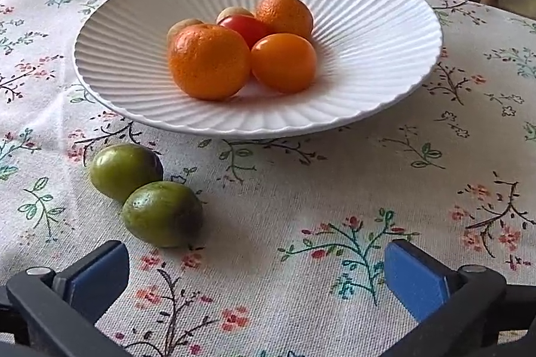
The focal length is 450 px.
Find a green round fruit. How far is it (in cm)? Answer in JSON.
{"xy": [162, 214], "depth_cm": 16.9}
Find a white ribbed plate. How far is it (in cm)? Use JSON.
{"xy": [377, 36], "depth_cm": 25.1}
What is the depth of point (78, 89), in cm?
26.6
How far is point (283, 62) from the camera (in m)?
0.23
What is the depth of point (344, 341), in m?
0.14
